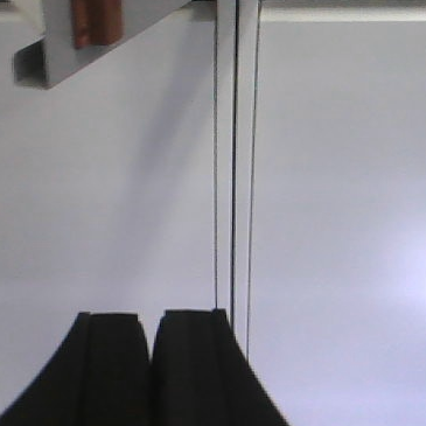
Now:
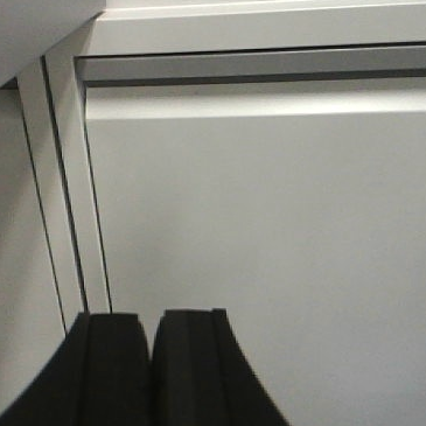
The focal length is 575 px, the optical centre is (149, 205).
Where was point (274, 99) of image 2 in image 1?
[398, 11]
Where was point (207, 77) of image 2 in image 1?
out of view
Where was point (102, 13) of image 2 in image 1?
out of view
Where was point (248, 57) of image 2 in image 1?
out of view
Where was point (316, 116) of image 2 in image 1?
out of view
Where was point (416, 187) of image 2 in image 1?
out of view
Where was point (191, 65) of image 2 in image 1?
out of view
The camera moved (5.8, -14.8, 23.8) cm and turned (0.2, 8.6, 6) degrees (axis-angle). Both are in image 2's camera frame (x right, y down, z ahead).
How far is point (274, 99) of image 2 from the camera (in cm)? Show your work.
Same point in image 1: (398, 11)
Lens distortion: small
Without the rotation = (398, 11) rotated by (-0.2, -8.6, -6) degrees = (281, 3)
Disparity in y = 3 − 99 = -96 px
Pixels from centre = 3 − 205 = -202 px
Depth = (focal length × move down − pixels from centre × move ahead) ÷ disparity = (575 × (-14.8) − (-202) × 23.8) ÷ (-96) = (-8510 − (-4807.6)) ÷ (-96) = -3702.4 ÷ (-96) = 38.6 cm
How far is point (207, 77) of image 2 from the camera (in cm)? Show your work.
Same point in image 1: out of view, so can't triangulate
Depth by eye ≈ 39.2 cm
